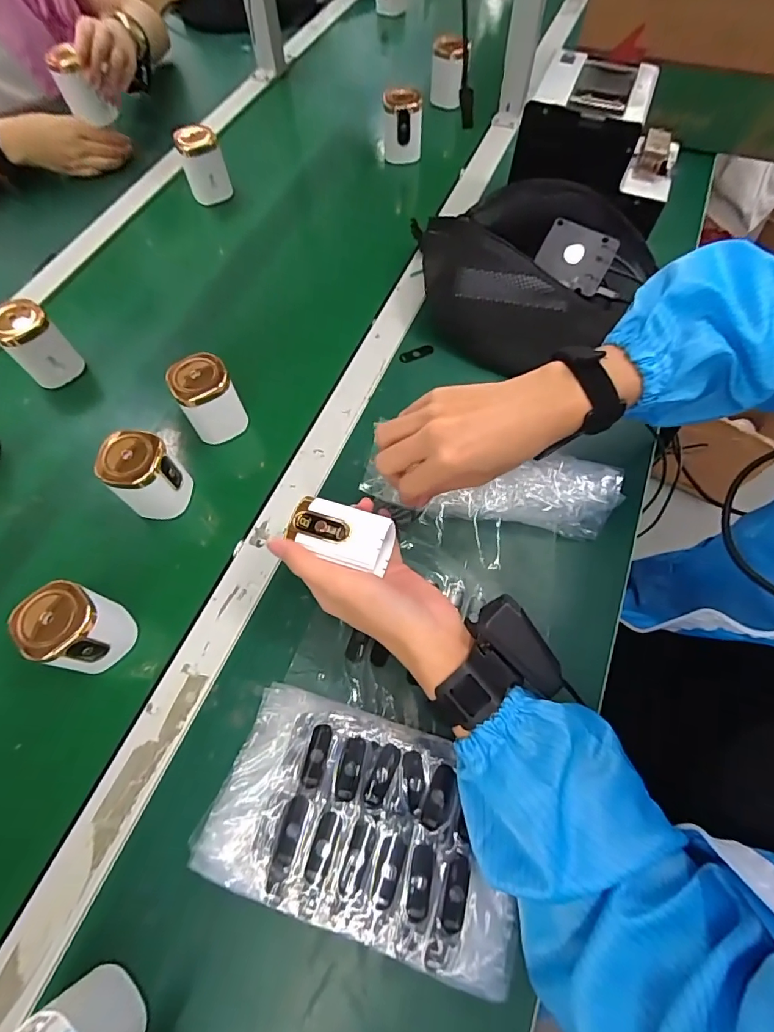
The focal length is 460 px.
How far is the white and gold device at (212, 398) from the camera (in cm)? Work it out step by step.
Edge pixels: (186, 356), (228, 441)
Actual span ≈ 9.7 cm
Span in pixels = √((228 − 186)² + (441 − 356)²) = 95 px
Distance from the camera = focal length × actual span / span in pixels = 460 × 9.7 / 95 = 47.0 cm
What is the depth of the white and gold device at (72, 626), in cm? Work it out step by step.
Edge pixels: (8, 626), (137, 626)
Actual span ≈ 10.3 cm
Span in pixels = 137 − 8 = 129 px
Distance from the camera = focal length × actual span / span in pixels = 460 × 10.3 / 129 = 36.7 cm
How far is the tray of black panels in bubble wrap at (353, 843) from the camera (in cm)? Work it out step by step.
Edge pixels: (198, 826), (514, 964)
Actual span ≈ 24.1 cm
Span in pixels = √((514 − 198)² + (964 − 826)²) = 345 px
Distance from the camera = focal length × actual span / span in pixels = 460 × 24.1 / 345 = 32.1 cm
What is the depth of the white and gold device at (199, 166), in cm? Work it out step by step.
Edge pixels: (189, 125), (217, 205)
Actual span ≈ 11.9 cm
Span in pixels = √((217 − 189)² + (205 − 125)²) = 85 px
Distance from the camera = focal length × actual span / span in pixels = 460 × 11.9 / 85 = 64.4 cm
